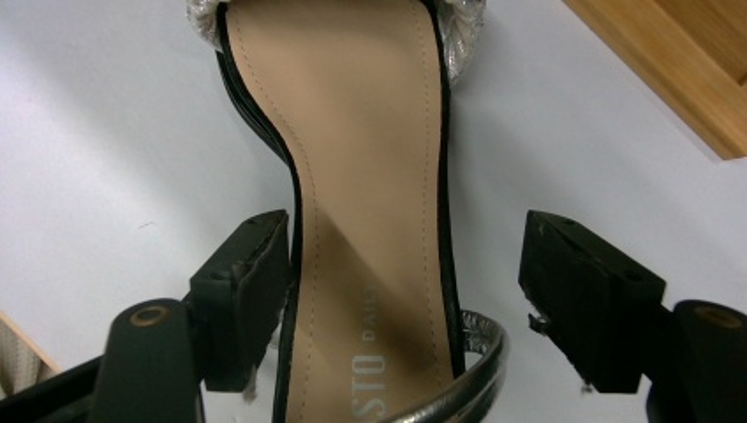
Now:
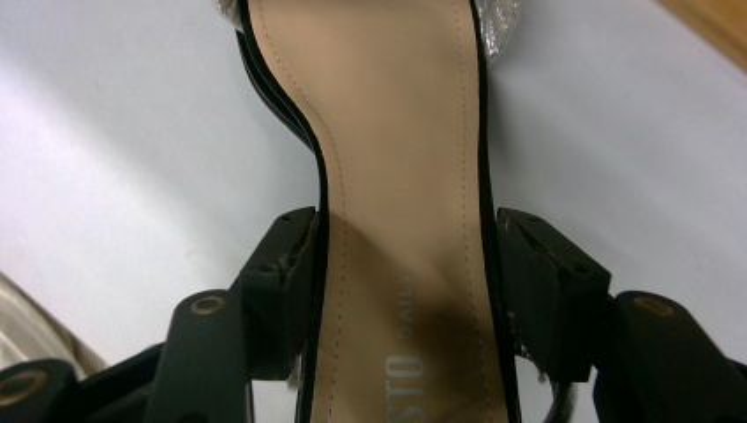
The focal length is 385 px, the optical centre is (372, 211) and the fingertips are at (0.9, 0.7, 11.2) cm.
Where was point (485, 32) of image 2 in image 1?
[447, 57]
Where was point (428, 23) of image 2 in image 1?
[397, 49]
